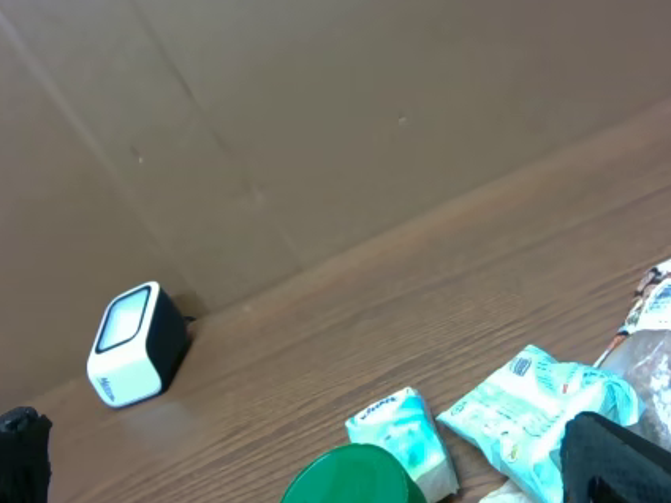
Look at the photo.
Let me know whether the white barcode scanner exceeds 300 millimetres in width.
(1) No (2) Yes
1
Is it the green lid or the white barcode scanner that's closer to the camera?
(1) the green lid (2) the white barcode scanner
1
